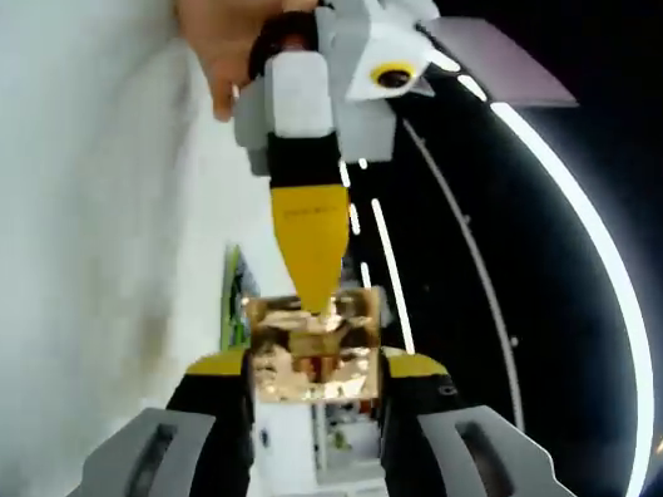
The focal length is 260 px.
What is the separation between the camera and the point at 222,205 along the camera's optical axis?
8.94 inches

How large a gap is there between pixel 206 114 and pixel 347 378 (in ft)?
0.791

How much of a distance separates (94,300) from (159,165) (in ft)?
0.295

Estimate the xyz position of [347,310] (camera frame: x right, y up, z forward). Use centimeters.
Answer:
(0.7, -2.8, 11.6)

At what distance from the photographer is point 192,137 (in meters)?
0.172

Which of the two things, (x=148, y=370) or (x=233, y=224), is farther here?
(x=233, y=224)

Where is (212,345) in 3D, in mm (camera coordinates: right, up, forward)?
(-76, -64, 152)

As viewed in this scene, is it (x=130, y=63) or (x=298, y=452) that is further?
(x=298, y=452)

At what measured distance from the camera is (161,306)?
106mm

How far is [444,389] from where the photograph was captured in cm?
7.2

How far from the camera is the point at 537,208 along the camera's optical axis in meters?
1.843

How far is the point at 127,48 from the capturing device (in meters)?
0.077

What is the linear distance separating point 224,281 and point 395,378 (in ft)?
0.525

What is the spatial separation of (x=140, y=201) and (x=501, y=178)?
9.459 feet

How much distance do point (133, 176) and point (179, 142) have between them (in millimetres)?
67

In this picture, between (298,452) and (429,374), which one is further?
(298,452)

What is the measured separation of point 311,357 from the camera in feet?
0.361

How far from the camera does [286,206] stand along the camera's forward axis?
0.078 m

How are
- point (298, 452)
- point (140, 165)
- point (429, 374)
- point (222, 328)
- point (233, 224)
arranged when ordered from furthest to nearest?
1. point (298, 452)
2. point (233, 224)
3. point (222, 328)
4. point (140, 165)
5. point (429, 374)

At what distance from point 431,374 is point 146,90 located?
0.194 meters

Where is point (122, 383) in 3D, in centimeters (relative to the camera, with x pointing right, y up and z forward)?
(-7.4, -5.0, 6.4)

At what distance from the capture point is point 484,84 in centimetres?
45.9

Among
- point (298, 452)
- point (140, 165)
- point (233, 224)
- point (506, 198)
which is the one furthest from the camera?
point (506, 198)
